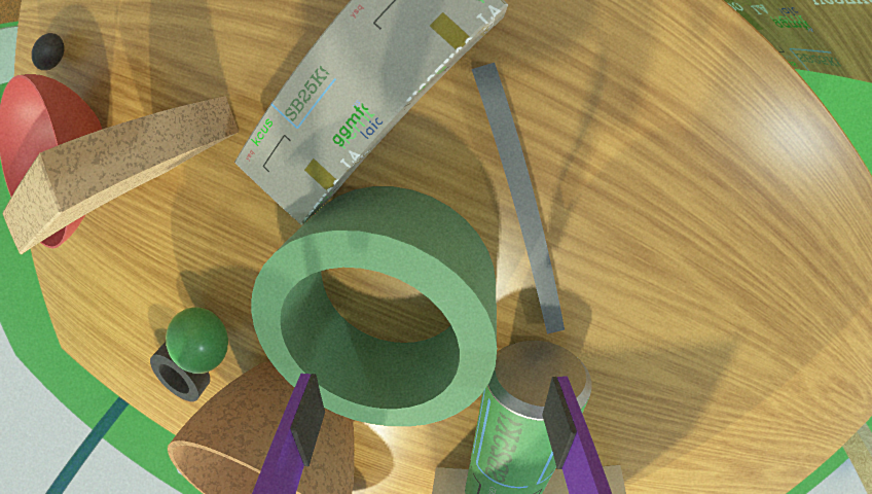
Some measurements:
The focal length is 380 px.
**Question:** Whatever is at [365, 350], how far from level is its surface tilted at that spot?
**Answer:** 90°

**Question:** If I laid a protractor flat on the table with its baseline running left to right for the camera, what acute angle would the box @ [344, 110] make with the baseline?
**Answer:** 46°

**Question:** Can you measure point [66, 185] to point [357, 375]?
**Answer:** 152 mm

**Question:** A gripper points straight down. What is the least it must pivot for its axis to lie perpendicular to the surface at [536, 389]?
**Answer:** 90°

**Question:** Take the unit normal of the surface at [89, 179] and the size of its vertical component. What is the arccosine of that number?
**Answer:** 90°

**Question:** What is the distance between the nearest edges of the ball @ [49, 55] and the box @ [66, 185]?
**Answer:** 115 mm

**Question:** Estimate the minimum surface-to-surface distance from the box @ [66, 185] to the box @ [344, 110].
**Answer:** 20 mm

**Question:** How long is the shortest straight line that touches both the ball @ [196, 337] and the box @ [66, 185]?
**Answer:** 83 mm

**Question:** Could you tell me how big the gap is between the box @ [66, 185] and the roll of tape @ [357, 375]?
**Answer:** 56 mm

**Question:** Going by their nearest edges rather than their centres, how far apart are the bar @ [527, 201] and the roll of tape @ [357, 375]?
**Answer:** 17 mm

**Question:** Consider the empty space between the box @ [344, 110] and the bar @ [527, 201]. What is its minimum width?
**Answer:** 6 mm

